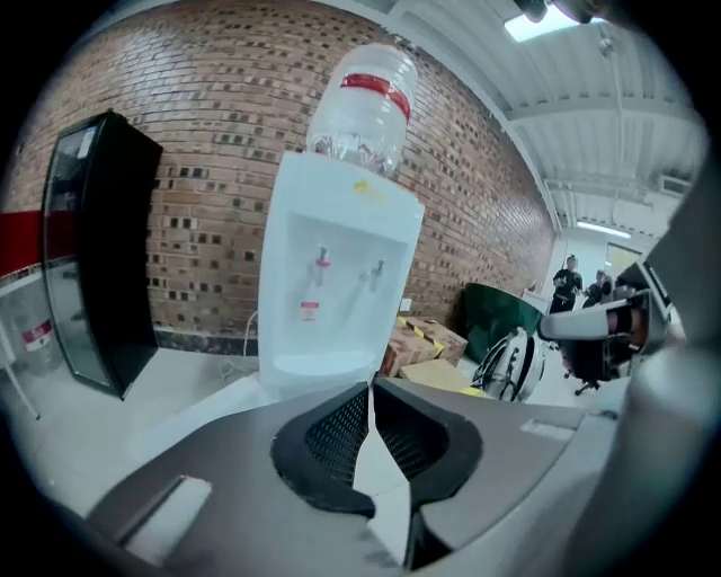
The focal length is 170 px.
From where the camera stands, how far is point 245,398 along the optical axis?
0.268m

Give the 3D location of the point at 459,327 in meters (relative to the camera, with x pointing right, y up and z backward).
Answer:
(0.913, -0.341, -1.478)

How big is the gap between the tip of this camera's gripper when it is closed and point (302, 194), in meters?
0.246

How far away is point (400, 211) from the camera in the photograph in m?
0.301

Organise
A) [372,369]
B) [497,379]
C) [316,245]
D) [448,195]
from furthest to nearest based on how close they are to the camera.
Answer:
[448,195] > [497,379] > [372,369] > [316,245]

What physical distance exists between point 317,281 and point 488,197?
1.700 meters

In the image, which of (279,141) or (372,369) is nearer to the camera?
(372,369)

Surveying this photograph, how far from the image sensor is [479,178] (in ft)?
3.577

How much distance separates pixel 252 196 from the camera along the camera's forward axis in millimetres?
627

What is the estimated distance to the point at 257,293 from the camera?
76.8 cm

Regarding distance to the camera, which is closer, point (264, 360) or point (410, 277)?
point (264, 360)

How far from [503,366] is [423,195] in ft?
3.605

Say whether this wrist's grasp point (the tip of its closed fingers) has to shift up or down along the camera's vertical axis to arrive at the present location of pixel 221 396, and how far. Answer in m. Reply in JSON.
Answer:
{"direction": "down", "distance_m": 0.143}

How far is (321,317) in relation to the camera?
33.0cm

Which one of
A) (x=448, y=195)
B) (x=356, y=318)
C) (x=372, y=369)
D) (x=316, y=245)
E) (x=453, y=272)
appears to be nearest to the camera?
(x=316, y=245)

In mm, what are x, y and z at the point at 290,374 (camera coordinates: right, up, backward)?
(-142, -162, -299)

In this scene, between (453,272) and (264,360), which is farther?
(453,272)

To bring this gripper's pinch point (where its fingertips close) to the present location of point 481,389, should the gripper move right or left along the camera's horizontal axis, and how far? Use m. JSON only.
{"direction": "right", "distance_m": 0.649}

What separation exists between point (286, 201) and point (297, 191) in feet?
0.073

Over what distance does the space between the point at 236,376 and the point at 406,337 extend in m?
0.882

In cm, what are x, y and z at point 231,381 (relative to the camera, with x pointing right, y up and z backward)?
(-61.1, -41.9, -62.2)

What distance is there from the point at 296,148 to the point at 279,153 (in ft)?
0.270

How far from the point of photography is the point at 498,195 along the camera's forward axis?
1.249 meters

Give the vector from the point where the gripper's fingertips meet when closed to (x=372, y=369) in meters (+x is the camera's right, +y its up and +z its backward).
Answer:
(0.016, -0.146, -0.305)

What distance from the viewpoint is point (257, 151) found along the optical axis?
56.2 centimetres

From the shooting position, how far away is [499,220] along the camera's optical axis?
1.353 meters

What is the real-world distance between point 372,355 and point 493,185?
181.3 centimetres
